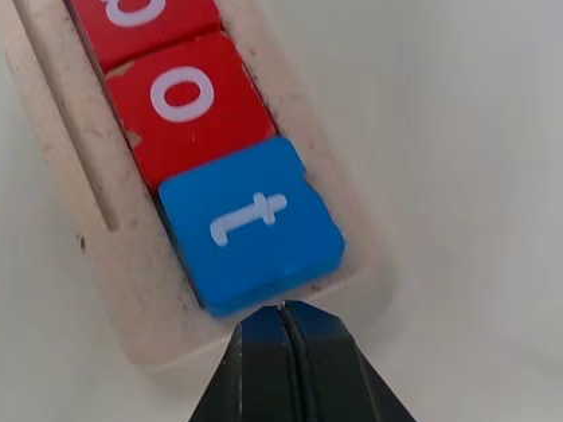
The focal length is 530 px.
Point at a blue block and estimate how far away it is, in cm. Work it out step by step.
Location: (255, 231)
Endpoints: (180, 254), (319, 196)
Apparent span = √((319 - 180)² + (254 - 196)²) = 151 px
Real span ≈ 3.1 cm
Depth = focal length · real span / apparent span = 530 · 3.1 / 151 = 10.9 cm
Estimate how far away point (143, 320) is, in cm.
11.2
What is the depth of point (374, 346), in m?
0.113
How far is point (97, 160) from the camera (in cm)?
12.1
